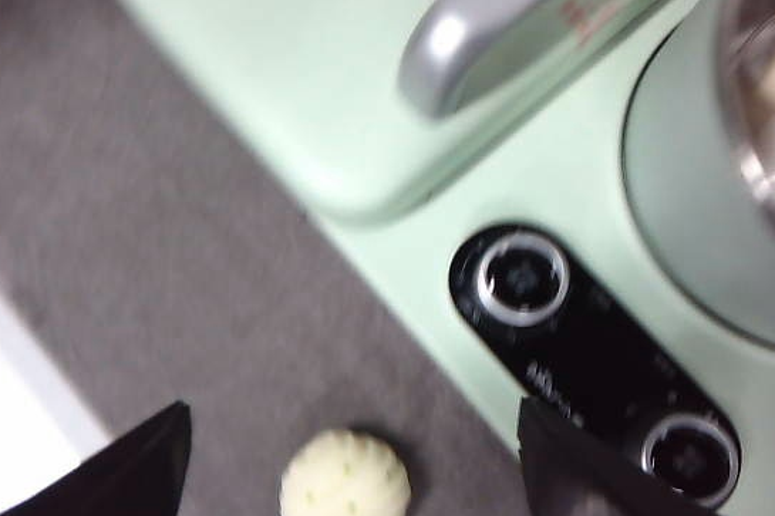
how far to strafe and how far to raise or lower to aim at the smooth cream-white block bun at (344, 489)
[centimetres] Left: 0.5 cm / down: 11.3 cm.
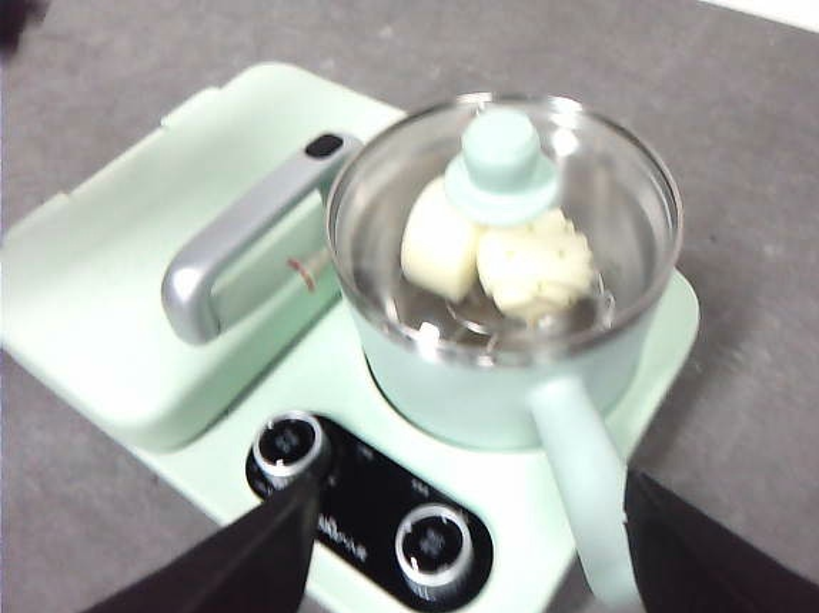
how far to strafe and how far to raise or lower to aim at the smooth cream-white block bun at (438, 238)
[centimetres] Left: 1.5 cm / up: 0.6 cm.
